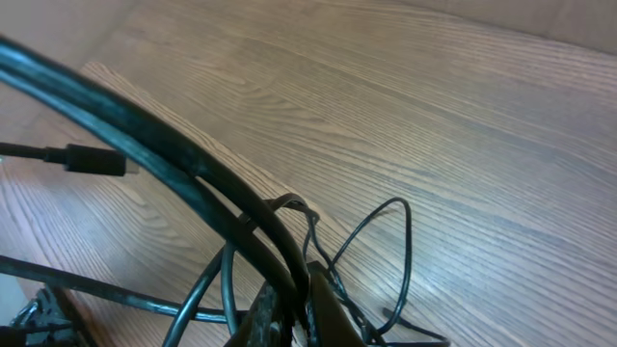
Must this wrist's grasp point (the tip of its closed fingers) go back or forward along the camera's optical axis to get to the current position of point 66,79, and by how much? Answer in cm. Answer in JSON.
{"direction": "back", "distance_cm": 4.4}

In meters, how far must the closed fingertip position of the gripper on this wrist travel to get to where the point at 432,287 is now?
0.331

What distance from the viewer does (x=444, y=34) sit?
0.491 m

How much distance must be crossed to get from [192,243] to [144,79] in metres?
0.408

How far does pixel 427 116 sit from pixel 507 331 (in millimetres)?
281

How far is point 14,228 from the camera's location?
0.638m

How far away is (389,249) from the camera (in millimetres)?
401

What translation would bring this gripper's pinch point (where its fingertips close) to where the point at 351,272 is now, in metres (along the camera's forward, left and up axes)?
(0.311, -0.060, -0.096)

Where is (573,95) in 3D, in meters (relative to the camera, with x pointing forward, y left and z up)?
(0.399, -0.345, 0.098)

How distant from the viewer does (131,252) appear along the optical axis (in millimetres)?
525

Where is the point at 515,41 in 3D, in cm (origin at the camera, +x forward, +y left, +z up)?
(45.0, -30.5, 18.9)

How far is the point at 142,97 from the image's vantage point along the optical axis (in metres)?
0.661

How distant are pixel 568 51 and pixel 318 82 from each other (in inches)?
13.91

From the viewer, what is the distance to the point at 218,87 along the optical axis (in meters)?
0.603

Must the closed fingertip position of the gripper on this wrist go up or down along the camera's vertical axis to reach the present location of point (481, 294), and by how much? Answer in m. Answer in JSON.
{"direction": "down", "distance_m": 0.105}

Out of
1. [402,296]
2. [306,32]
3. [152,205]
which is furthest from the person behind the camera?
[306,32]

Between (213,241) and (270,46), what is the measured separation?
0.375m

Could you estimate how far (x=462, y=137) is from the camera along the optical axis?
1.391ft

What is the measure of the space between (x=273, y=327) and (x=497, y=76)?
0.497 meters

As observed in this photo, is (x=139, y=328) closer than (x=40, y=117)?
Yes

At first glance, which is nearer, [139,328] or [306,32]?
[139,328]

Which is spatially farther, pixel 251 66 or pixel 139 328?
pixel 251 66

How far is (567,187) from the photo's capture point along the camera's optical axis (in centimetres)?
36.4

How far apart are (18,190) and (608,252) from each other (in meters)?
1.015

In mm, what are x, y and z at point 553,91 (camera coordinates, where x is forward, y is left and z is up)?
(409, -328, 107)

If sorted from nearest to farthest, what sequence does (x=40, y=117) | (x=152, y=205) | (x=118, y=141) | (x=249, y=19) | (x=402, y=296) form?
(x=118, y=141)
(x=402, y=296)
(x=152, y=205)
(x=249, y=19)
(x=40, y=117)

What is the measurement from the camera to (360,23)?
552mm
